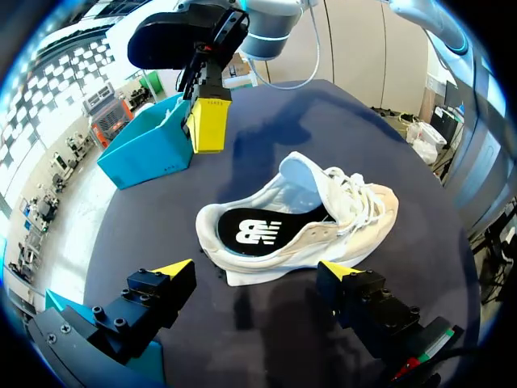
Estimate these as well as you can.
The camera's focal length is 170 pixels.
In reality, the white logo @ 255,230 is 2.8 centimetres wide.
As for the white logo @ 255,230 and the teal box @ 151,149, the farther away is the teal box.
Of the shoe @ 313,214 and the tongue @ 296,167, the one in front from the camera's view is the tongue.
